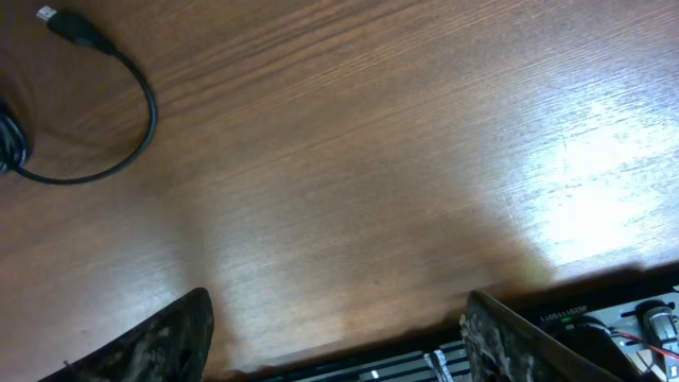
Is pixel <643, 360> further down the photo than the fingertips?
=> yes
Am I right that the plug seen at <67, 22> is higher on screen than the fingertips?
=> yes
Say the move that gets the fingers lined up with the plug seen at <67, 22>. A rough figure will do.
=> 0.22 m to the left, 0.08 m up
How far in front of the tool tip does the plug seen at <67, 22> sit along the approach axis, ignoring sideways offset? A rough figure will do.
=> about 0.23 m
